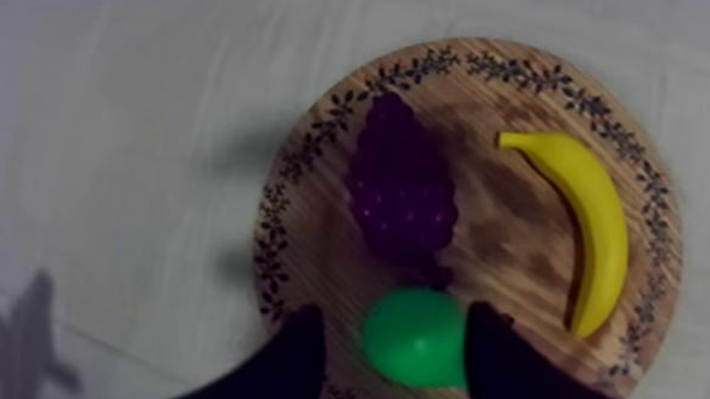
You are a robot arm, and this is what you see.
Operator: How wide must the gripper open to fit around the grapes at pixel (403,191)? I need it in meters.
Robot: The grapes at pixel (403,191): about 0.061 meters.
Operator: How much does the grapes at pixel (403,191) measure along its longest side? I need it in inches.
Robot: I'd guess 4.6 inches.
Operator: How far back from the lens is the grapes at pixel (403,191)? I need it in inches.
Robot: The depth is 10.6 inches.
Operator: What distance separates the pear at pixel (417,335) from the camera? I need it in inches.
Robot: Estimated at 10.1 inches.
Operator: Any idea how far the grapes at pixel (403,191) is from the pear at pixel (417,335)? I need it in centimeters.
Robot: 8.2 centimeters or so.
